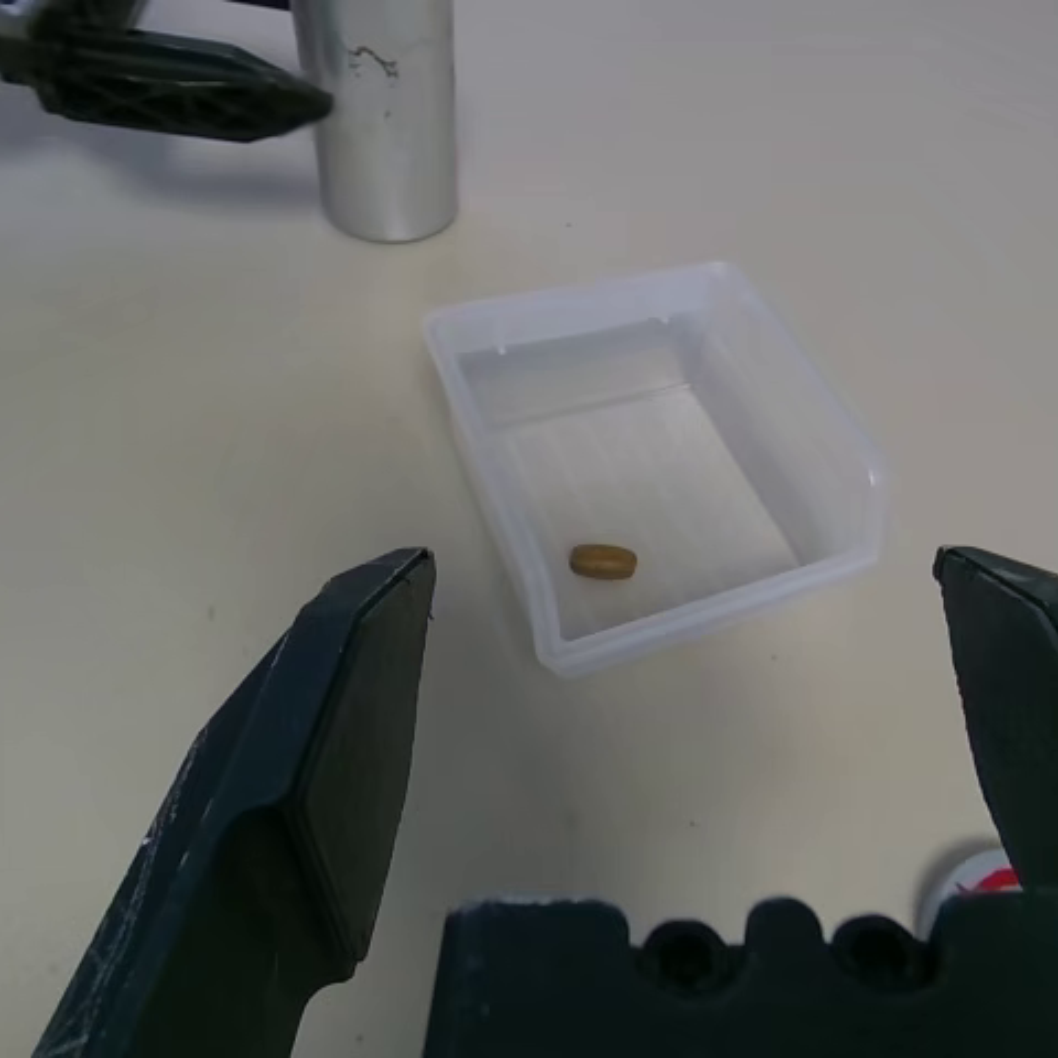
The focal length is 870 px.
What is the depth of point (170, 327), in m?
0.306
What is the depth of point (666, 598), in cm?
25.2
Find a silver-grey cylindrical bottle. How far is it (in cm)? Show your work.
Location: (378, 54)
Opposite edges: (322, 122), (454, 117)
Span in the image = sqrt((454 - 322)**2 + (122 - 117)**2) = 132 px
Actual span ~ 4.8 cm
Depth = focal length * actual span / span in the image = 870 * 4.8 / 132 = 31.6 cm
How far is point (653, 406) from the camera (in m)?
0.303
